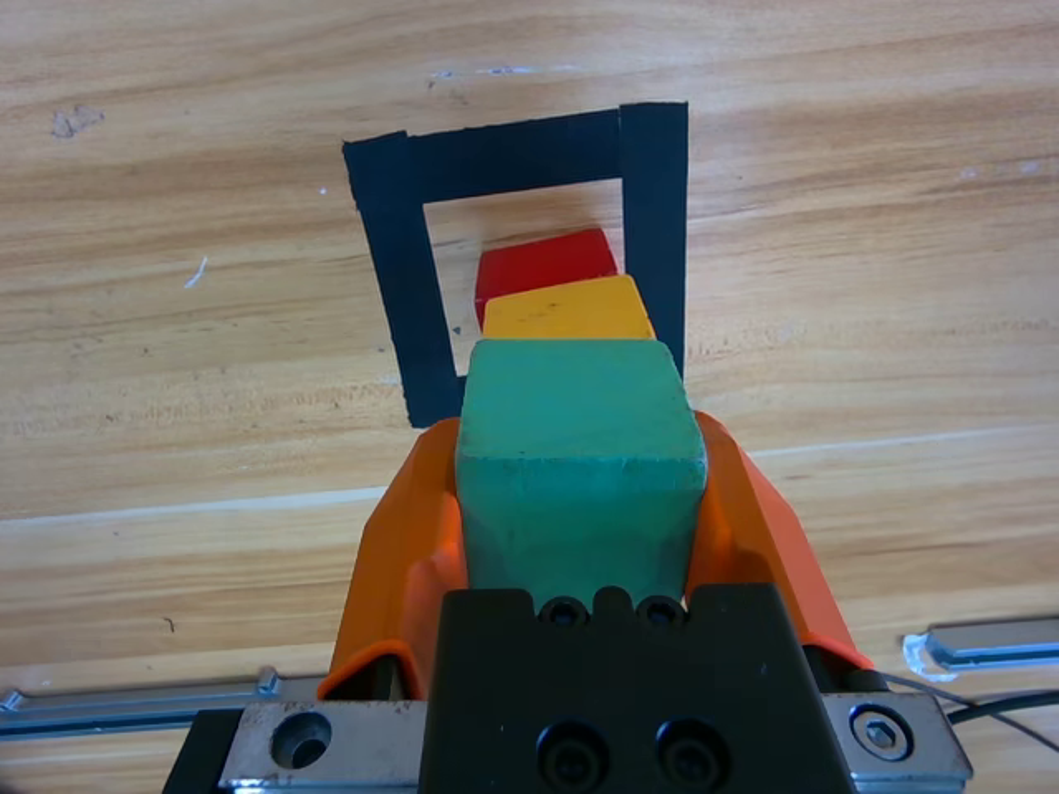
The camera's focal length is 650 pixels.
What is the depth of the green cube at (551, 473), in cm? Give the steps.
True size ≈ 4.1 cm
Edge pixels: (457, 473), (705, 473)
Apparent size = 705 - 457 = 248 px
Distance = focal length × true size / apparent size = 650 × 4.1 / 248 = 10.7 cm
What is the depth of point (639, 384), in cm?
12.3
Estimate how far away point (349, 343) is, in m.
0.229
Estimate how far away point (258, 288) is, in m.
0.218
